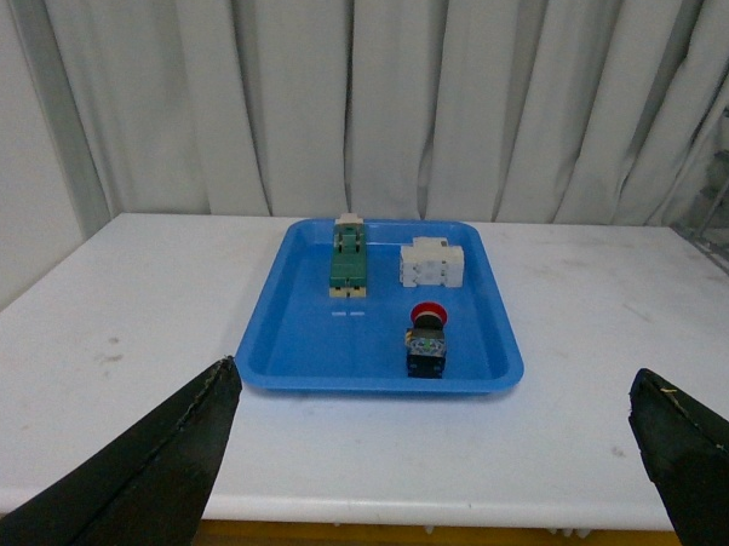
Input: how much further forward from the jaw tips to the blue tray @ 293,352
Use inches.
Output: 12.0 inches.
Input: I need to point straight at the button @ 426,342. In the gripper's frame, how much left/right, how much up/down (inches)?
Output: 1.3 inches right; 8.9 inches down.
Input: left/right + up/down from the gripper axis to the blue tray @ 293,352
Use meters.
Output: 0.100 meters left; 0.257 meters down.
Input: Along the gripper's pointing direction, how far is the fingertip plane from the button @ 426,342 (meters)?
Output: 0.282 meters.
